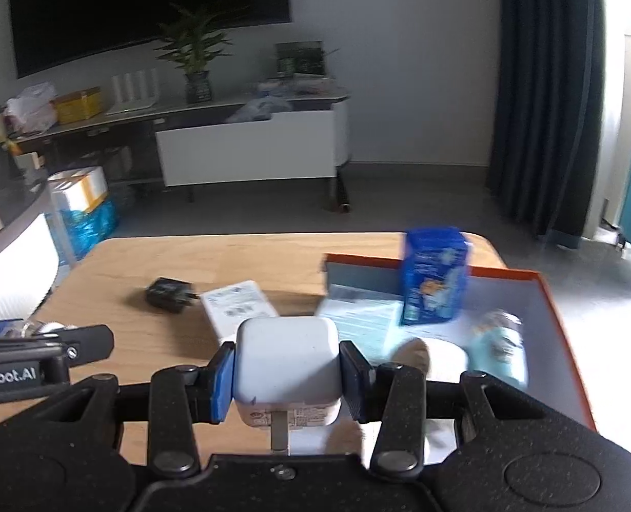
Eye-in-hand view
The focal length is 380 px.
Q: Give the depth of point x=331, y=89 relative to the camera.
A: About 1270 millimeters.
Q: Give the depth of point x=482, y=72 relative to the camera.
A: About 1382 millimeters.
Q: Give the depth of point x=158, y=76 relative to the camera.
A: About 1391 millimeters.
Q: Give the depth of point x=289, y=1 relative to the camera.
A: About 1245 millimeters.
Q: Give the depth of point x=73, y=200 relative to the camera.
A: About 1097 millimeters.
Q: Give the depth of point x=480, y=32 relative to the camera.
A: About 1288 millimeters.
